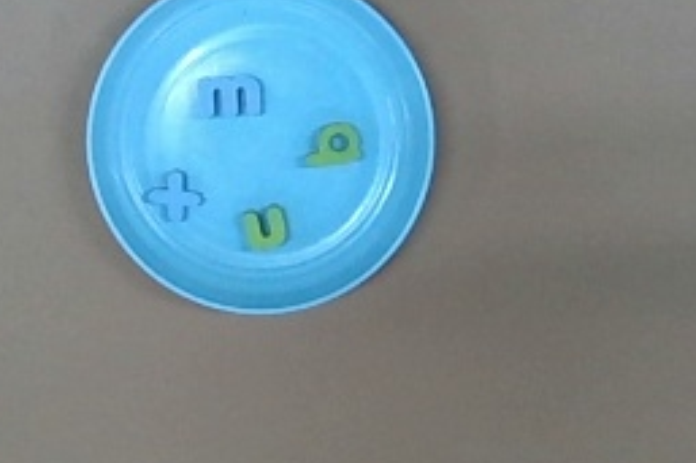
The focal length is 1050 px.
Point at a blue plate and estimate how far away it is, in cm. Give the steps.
Pixel: (261, 109)
Edges: (88, 140), (434, 140)
Apparent size = 434 - 88 = 346 px
True size ~ 19.9 cm
Distance = focal length * true size / apparent size = 1050 * 19.9 / 346 = 60.4 cm
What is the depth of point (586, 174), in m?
0.641
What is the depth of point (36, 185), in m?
0.622
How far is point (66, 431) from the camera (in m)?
0.637
